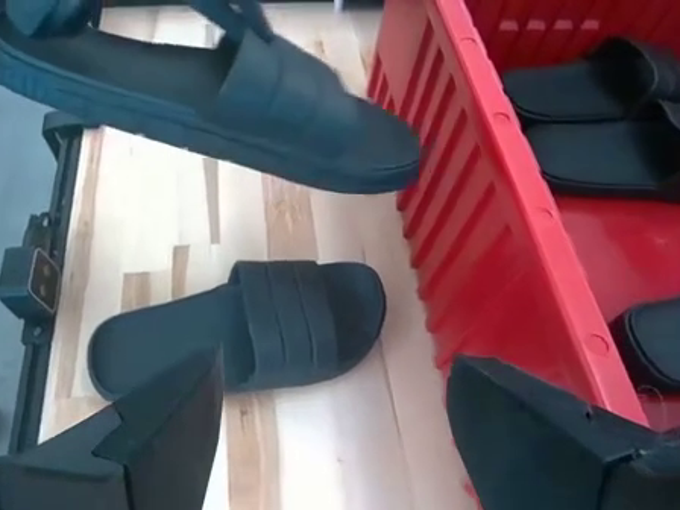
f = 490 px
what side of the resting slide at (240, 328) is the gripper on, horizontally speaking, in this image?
Right.
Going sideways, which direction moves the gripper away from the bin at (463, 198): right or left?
Left.
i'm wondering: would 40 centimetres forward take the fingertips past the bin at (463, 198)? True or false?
True.
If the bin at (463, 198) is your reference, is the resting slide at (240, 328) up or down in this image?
Down.
